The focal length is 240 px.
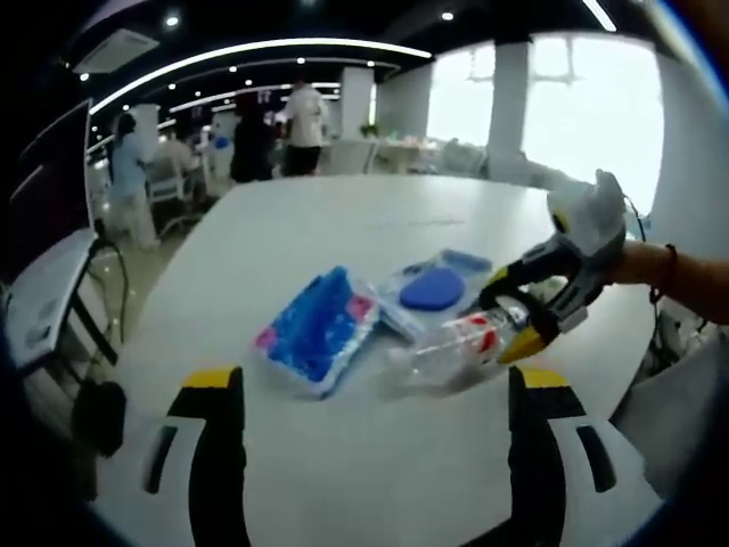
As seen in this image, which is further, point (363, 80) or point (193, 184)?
point (363, 80)

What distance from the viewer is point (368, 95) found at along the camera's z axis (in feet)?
15.017

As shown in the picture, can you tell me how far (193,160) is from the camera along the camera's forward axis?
219.9cm

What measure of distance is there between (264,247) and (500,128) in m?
3.213

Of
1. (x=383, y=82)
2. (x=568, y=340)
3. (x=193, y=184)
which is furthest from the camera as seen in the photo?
(x=383, y=82)

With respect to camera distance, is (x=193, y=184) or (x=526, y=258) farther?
(x=193, y=184)

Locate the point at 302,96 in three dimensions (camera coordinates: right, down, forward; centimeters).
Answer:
(-73.7, -177.3, 196.7)

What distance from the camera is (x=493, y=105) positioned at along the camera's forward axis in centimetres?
237.2

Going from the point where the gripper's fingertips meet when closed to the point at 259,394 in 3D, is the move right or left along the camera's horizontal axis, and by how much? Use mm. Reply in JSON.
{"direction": "left", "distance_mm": 113}

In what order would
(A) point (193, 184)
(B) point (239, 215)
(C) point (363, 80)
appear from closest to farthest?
1. (B) point (239, 215)
2. (A) point (193, 184)
3. (C) point (363, 80)

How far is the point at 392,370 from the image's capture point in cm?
24.1

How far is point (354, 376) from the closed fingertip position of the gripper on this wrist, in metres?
0.127

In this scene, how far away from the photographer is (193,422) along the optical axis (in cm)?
15.1

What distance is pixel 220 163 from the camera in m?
3.575

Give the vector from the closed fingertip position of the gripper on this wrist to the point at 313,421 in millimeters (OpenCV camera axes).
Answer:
(-53, 91, 61)

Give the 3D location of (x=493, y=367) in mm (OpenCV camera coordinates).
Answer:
(142, 118, 241)

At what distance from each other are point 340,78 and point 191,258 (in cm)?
607.6

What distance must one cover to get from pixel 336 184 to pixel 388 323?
768 millimetres

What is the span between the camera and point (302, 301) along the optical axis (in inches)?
9.80

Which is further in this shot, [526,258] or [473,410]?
[526,258]

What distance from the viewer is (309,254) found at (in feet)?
1.428

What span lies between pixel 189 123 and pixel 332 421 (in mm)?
3561

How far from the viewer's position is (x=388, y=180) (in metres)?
1.008

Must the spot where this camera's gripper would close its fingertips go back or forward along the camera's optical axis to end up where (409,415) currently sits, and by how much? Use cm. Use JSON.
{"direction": "forward", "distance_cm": 7.1}

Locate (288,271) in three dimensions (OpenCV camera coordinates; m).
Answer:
(-0.141, 0.007, 0.386)

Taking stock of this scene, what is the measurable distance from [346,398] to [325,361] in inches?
1.80

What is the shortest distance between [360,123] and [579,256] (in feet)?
18.853
